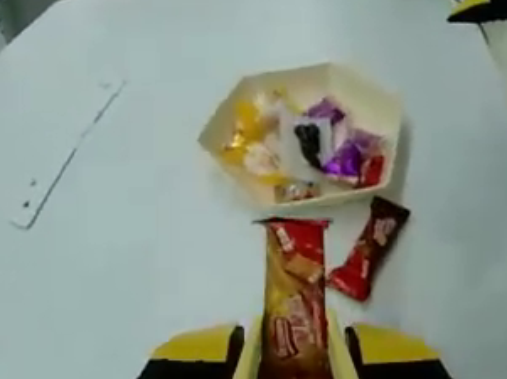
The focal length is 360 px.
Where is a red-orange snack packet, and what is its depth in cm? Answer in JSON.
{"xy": [297, 305], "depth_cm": 13.8}
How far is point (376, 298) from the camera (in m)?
0.278
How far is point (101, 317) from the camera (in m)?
0.279
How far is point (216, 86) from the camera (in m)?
0.474
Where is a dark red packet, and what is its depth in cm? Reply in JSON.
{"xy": [368, 248], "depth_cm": 29.2}
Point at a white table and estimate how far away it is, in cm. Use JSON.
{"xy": [27, 298], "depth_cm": 29.0}
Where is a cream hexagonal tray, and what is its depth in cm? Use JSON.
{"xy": [224, 127], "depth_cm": 39.1}
